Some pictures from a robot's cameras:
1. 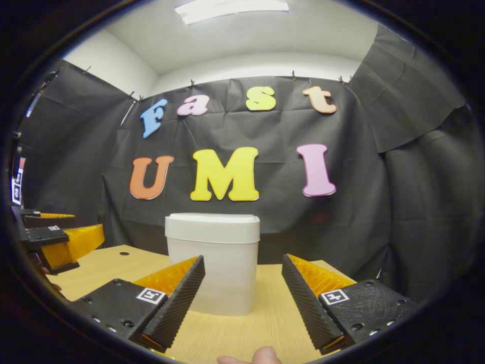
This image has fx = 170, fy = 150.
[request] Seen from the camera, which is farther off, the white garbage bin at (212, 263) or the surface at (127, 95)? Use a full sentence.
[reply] Ranking the white garbage bin at (212, 263) and the surface at (127, 95) by depth, the farther comes out as the surface at (127, 95).
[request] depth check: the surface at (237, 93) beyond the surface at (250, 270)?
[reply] yes
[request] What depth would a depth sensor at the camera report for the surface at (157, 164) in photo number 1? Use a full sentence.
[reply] The surface at (157, 164) in photo number 1 sits 91.0 centimeters from the camera.
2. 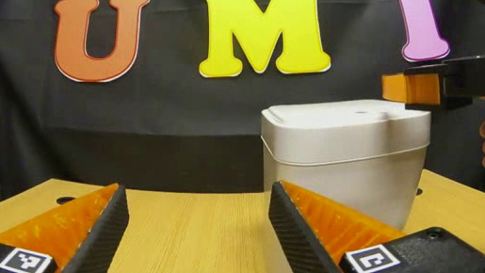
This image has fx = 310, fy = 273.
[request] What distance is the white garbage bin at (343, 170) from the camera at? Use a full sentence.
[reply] From the viewpoint of this photo, the white garbage bin at (343, 170) is 28.7 centimeters away.
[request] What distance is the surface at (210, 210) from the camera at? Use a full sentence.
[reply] The range from the camera to the surface at (210, 210) is 63.8 centimeters.
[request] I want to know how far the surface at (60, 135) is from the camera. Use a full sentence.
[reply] The estimated depth of the surface at (60, 135) from the camera is 69.9 centimeters.
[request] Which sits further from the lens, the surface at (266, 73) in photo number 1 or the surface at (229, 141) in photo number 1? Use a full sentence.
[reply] Comparing the surface at (266, 73) in photo number 1 and the surface at (229, 141) in photo number 1, the more distant object is the surface at (266, 73) in photo number 1.
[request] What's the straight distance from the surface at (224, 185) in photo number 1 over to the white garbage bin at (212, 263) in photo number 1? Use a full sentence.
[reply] The surface at (224, 185) in photo number 1 and the white garbage bin at (212, 263) in photo number 1 sit about 57.0 centimeters from each other.
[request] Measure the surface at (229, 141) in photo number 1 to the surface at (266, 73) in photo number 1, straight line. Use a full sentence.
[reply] The real-world distance between the surface at (229, 141) in photo number 1 and the surface at (266, 73) in photo number 1 is approximately 82.7 centimeters.
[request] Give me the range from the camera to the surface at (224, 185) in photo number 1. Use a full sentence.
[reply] Seen from the camera, the surface at (224, 185) in photo number 1 lies at a depth of 82.1 centimeters.
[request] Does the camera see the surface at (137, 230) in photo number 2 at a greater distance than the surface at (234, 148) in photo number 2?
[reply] no
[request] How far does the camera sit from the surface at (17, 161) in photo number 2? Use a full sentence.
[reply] The z-distance from the camera to the surface at (17, 161) in photo number 2 is 72.7 centimeters.
